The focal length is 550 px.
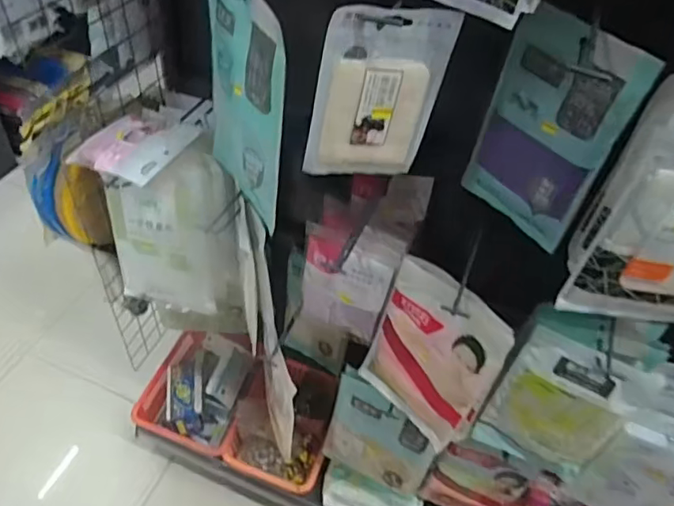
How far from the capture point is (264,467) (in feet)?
4.254

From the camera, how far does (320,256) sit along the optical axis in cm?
87.8

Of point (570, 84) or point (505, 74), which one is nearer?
point (570, 84)

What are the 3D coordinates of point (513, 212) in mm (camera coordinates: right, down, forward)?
(240, -55, 756)

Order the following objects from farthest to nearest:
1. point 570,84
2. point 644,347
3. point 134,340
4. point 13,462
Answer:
1. point 13,462
2. point 134,340
3. point 644,347
4. point 570,84

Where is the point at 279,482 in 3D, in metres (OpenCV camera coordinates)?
(-0.137, 0.542, 1.301)

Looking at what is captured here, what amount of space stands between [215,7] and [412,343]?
55.3 centimetres

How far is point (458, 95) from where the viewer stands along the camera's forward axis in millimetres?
901

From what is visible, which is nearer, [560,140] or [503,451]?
[560,140]

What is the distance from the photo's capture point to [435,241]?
3.418 feet

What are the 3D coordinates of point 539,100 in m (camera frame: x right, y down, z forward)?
(0.237, -0.179, 0.648)

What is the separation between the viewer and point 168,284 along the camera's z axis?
1002 mm

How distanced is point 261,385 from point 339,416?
287 mm

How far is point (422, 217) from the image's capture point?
103.8cm

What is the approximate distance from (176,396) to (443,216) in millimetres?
797

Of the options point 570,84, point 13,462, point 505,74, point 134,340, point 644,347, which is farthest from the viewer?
point 13,462

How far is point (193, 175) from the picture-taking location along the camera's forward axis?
891mm

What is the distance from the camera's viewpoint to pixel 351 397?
1064 millimetres

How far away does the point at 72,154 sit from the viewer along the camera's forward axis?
882 mm

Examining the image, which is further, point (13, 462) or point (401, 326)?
point (13, 462)

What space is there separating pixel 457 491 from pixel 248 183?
2.709 ft

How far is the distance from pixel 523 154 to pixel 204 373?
1063mm

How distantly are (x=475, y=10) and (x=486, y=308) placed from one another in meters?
0.406
